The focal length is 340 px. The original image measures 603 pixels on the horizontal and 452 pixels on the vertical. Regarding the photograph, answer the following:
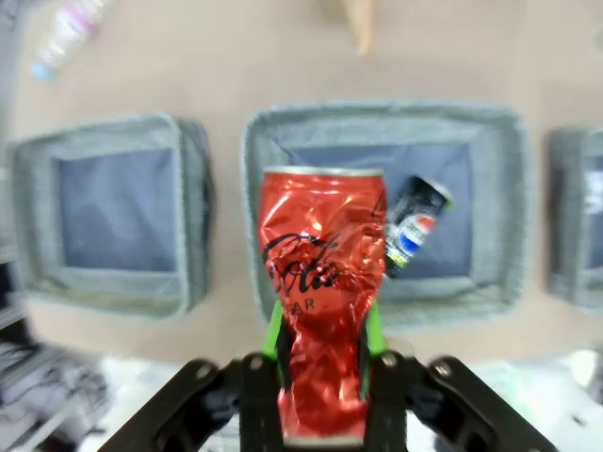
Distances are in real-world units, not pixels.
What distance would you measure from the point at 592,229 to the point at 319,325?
0.458 metres

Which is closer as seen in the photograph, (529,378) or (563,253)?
(563,253)

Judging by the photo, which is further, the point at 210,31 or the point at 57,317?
the point at 57,317

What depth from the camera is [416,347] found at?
0.407 meters

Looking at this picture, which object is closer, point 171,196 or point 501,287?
point 501,287

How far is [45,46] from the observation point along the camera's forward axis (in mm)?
380

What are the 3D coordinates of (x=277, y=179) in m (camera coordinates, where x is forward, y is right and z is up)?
(0.125, -0.011, 0.019)

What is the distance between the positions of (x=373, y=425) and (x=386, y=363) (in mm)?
27

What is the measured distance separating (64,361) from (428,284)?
1907 millimetres

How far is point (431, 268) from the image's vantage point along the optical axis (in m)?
0.384

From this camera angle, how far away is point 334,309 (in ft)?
0.418

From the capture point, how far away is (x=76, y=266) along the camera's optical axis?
421 mm

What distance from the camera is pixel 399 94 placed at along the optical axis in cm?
36.4

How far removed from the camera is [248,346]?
423 millimetres

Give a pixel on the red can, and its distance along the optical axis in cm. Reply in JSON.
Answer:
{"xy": [322, 282], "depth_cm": 12.5}

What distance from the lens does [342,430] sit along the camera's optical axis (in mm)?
129

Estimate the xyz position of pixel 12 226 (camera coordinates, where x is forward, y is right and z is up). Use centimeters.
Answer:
(34.4, -40.2, 0.7)

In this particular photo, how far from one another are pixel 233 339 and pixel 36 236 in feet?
1.096
